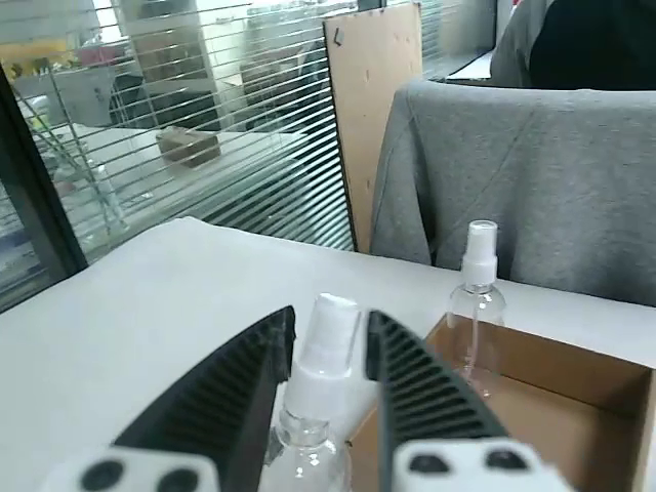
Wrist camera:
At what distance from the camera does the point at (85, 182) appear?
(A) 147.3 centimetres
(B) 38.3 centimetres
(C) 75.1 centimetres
C
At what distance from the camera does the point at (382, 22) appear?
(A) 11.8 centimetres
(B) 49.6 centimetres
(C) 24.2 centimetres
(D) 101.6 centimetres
D
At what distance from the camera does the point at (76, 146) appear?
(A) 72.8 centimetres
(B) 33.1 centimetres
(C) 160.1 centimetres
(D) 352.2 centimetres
A
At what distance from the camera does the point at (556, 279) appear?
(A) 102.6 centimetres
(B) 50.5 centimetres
B
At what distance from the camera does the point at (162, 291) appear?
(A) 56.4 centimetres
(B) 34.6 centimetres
A
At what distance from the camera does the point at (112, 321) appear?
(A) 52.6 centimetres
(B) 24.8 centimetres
A
